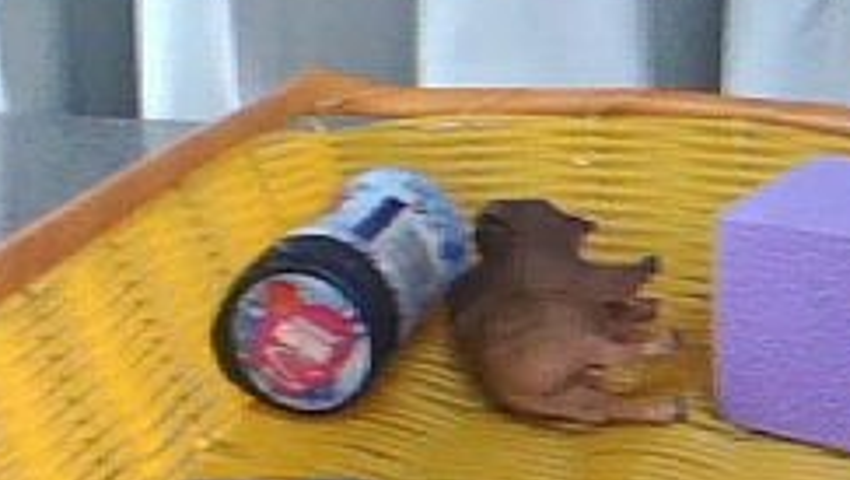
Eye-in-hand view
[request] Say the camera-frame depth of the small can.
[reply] The camera is 46.3 centimeters from the small can.
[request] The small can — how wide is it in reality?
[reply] Best guess: 4.3 centimeters.
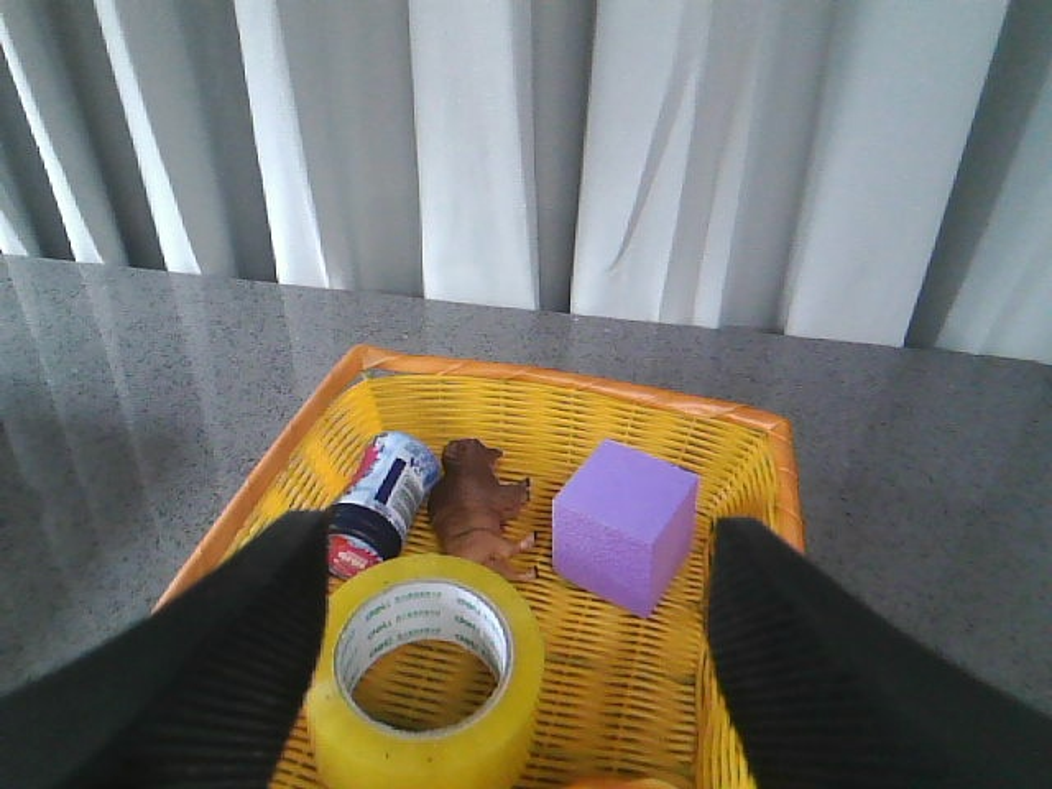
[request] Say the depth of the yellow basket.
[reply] The camera is 40.9 centimeters from the yellow basket.
